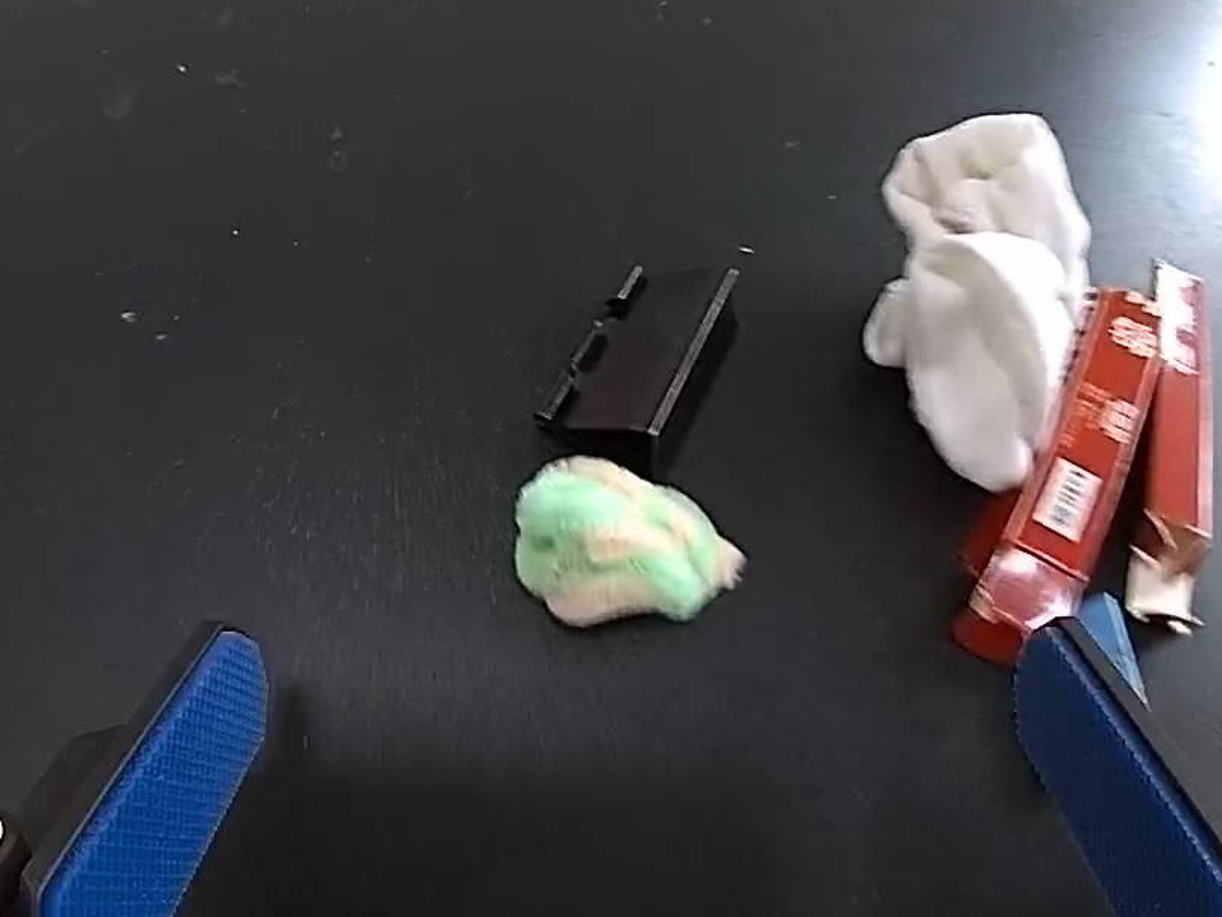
Q: Scanning the picture right to left like Arabic text, which would you reach first, the white crumpled tissue or the green crumpled wad?
A: the white crumpled tissue
Q: Should I tell a person facing the camera to turn to their left from the black clip to find the white crumpled tissue?
A: yes
